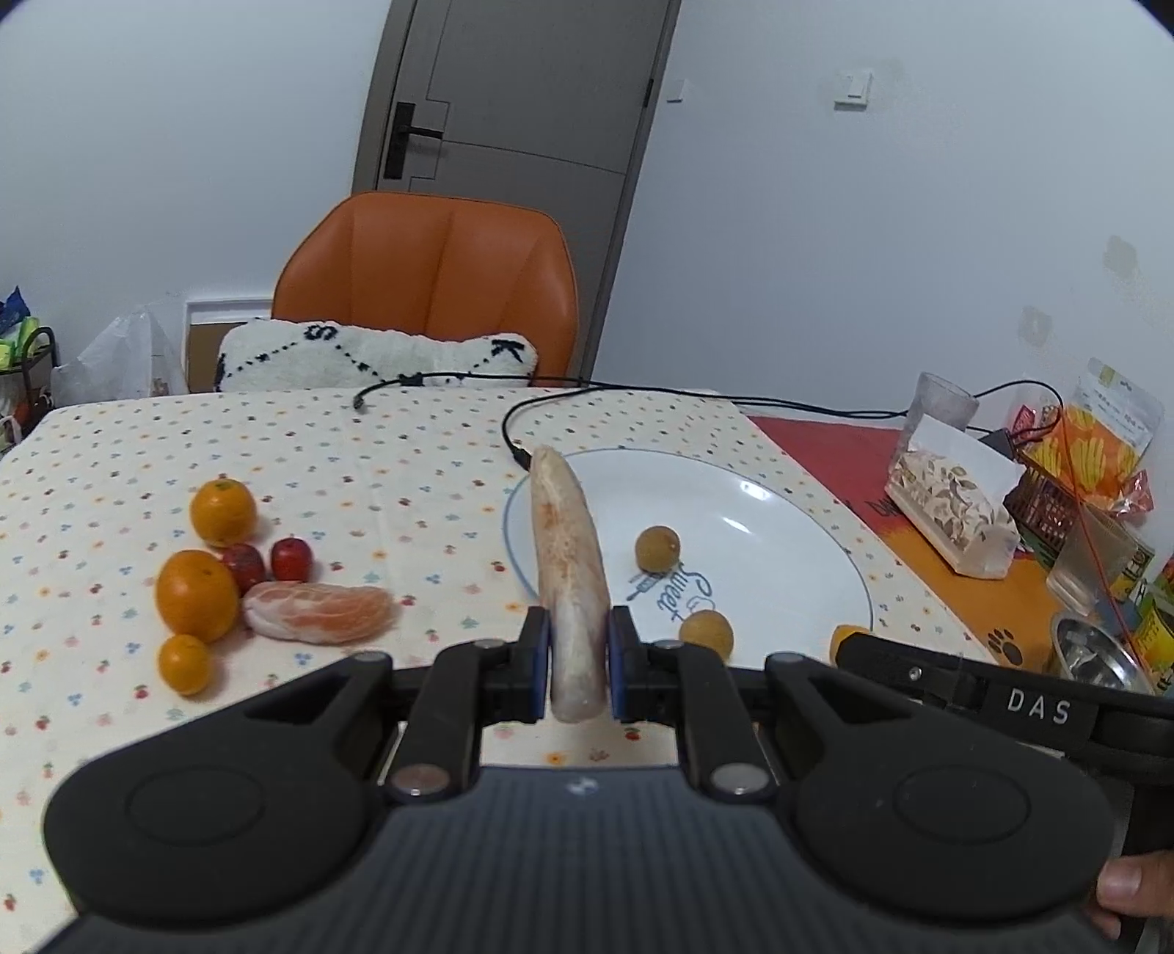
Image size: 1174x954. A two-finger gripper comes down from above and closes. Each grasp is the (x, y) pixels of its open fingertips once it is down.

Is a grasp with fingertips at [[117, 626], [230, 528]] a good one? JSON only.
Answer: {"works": false, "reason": "misses"}

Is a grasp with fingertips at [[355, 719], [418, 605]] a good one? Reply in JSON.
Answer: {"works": false, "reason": "misses"}

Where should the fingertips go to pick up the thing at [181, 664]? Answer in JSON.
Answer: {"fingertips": [[156, 641], [325, 582]]}

